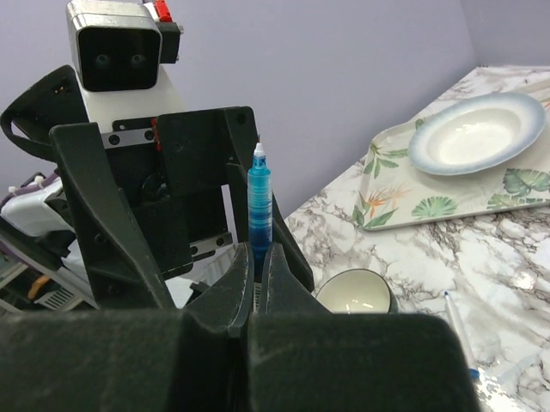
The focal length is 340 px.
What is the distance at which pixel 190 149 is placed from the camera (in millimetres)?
209

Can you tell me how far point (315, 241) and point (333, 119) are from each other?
28.5 centimetres

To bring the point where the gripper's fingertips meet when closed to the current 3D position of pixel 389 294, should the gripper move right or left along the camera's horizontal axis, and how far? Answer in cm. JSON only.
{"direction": "right", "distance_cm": 14.6}

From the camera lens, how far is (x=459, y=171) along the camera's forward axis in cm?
52.3

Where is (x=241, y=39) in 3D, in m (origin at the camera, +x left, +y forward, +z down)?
(0.069, 0.639, -0.322)

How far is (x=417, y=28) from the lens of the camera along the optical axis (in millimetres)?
737

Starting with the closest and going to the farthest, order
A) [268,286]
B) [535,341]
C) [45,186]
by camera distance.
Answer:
1. [268,286]
2. [535,341]
3. [45,186]

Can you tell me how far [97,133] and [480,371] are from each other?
0.428m

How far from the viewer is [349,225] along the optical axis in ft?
2.138

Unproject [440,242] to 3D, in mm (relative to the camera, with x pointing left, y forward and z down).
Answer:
(-248, 510, 53)

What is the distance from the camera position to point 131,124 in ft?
0.654

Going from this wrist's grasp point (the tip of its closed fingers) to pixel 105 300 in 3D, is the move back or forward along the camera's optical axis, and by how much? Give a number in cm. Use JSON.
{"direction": "forward", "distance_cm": 3.5}

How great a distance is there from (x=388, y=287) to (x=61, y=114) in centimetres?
38.8

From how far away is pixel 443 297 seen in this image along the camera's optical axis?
44.6 centimetres

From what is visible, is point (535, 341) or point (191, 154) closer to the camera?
point (191, 154)

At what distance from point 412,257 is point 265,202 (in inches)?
17.62

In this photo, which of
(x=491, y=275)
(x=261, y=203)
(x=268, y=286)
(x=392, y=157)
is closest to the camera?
(x=268, y=286)

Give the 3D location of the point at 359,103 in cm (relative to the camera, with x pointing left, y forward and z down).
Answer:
(-18.7, 76.6, -23.8)

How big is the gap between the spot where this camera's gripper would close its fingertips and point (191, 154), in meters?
0.094

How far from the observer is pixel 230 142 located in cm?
21.0

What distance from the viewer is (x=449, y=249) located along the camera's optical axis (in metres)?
0.492

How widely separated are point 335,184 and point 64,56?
1.883 feet

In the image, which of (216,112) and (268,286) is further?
(216,112)

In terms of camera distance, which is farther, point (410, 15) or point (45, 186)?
point (410, 15)

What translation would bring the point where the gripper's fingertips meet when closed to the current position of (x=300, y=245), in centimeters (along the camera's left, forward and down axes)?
(-5.3, 54.4, 5.7)

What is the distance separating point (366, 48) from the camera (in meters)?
0.720

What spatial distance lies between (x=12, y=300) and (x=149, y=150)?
2493 mm
